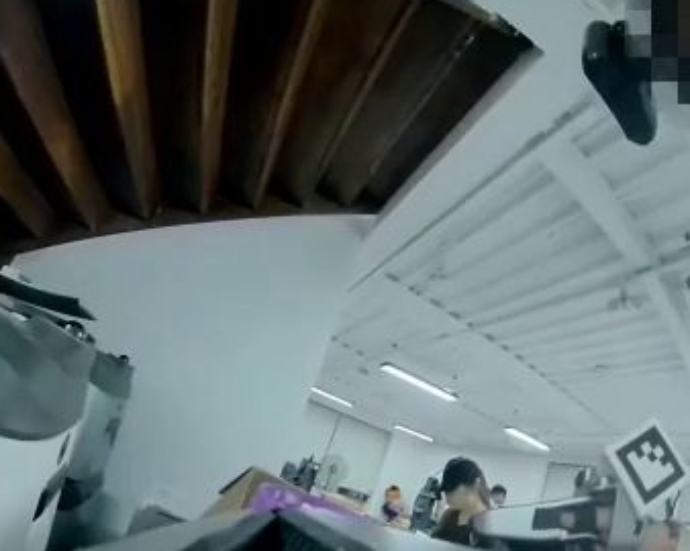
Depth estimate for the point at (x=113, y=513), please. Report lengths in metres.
0.846 metres
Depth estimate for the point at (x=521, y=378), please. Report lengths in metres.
3.439 metres
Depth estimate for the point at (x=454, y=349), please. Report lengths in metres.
3.438 metres
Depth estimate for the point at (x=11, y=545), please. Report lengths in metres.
0.123 metres
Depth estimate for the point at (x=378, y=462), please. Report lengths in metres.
4.641 metres
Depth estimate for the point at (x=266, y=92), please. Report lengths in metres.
1.068 metres
